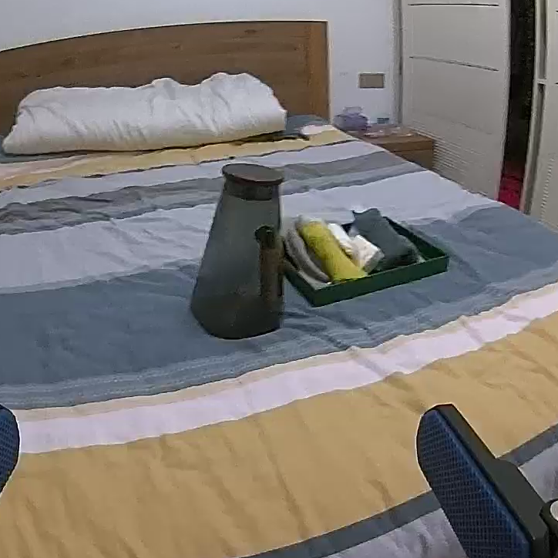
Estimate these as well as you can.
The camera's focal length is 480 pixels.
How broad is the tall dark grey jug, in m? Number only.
0.107
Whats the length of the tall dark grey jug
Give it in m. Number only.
0.236
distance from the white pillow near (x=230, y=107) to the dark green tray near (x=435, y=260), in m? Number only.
0.870
